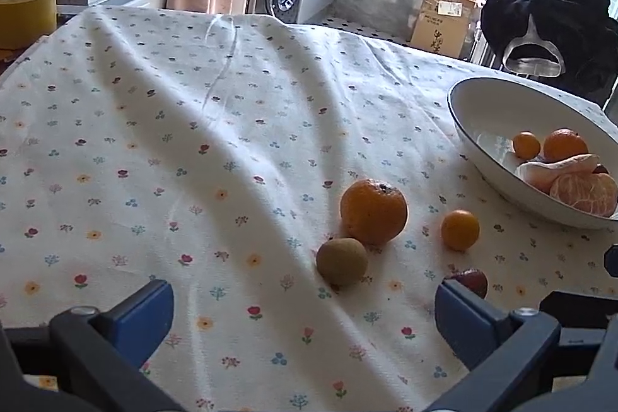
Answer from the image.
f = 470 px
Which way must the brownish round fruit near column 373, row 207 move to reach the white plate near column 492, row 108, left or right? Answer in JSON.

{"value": "right"}

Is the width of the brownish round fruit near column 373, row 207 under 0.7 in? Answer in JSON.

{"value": false}

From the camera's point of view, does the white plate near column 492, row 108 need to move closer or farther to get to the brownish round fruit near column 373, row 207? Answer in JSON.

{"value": "closer"}

